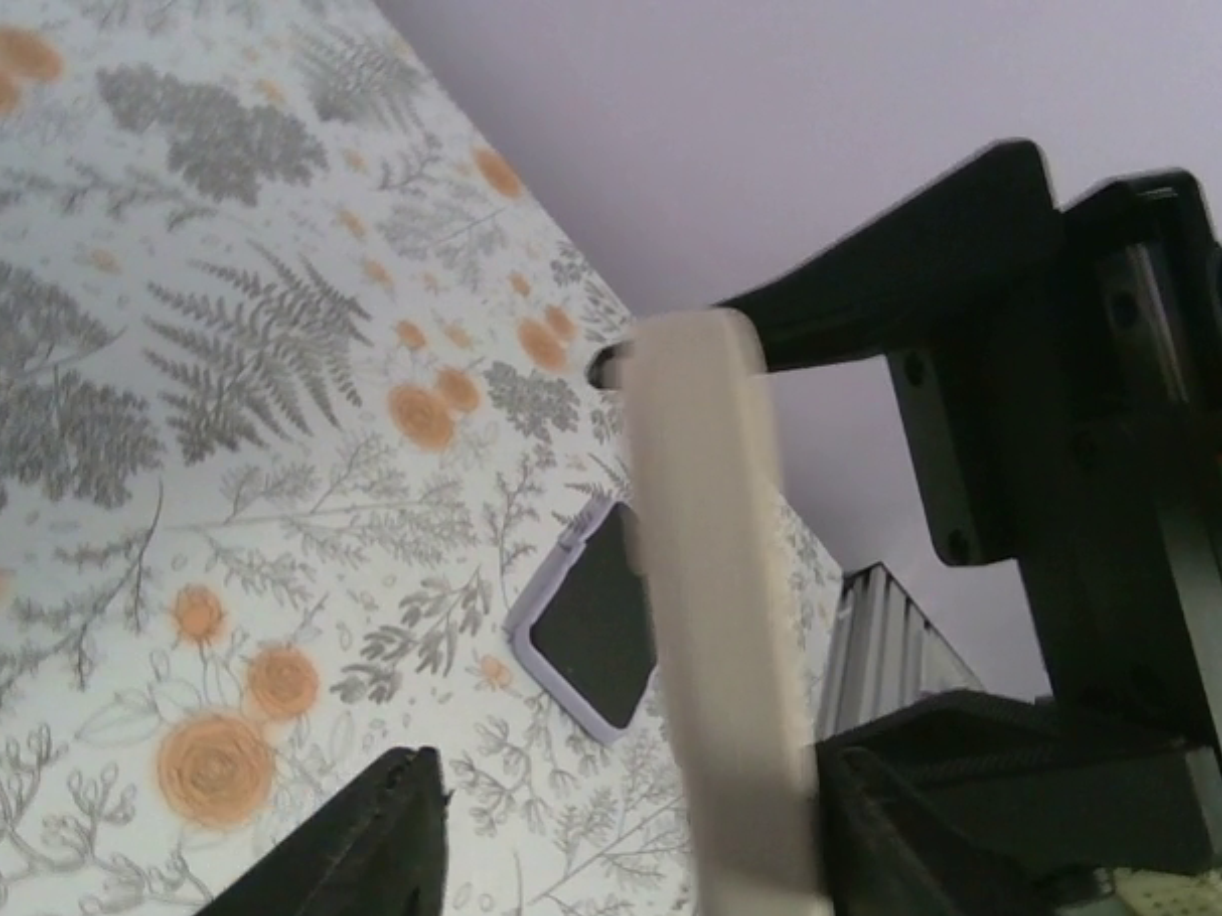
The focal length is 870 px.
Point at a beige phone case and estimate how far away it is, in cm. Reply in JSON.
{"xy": [701, 437], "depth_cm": 8.4}
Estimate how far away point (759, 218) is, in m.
0.708
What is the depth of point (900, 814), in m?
0.074
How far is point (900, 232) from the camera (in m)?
0.142
